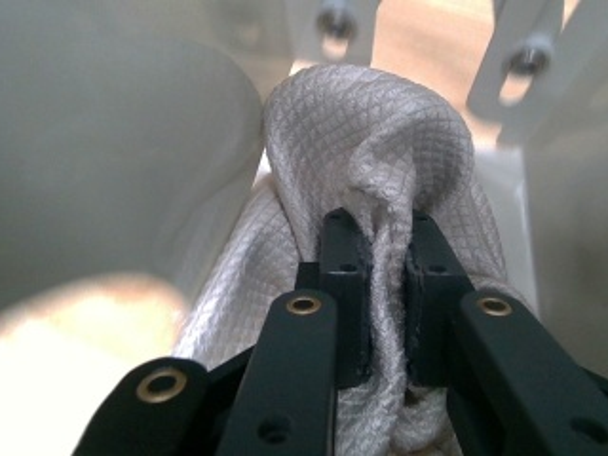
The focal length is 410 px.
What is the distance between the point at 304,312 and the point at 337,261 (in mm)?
15

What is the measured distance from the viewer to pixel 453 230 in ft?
0.326

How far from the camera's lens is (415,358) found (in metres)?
0.076

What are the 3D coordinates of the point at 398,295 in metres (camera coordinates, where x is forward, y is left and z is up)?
(0.083, -0.019, -0.014)

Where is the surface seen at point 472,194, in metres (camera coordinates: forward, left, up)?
(0.102, -0.043, 0.009)

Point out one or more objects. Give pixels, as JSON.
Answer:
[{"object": "bunched white cloth", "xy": [367, 143]}]

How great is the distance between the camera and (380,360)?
0.079 metres

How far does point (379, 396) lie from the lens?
7.8 cm

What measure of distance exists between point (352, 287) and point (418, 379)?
0.022m

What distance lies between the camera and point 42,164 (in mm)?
133

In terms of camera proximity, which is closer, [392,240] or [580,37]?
[392,240]

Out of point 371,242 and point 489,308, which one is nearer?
point 489,308

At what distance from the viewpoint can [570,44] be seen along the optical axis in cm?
14.4

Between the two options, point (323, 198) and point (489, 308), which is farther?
point (323, 198)

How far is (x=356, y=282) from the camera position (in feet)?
0.248

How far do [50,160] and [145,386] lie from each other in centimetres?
9.5

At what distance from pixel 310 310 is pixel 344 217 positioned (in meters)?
0.035

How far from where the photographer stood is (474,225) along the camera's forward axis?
9.9cm
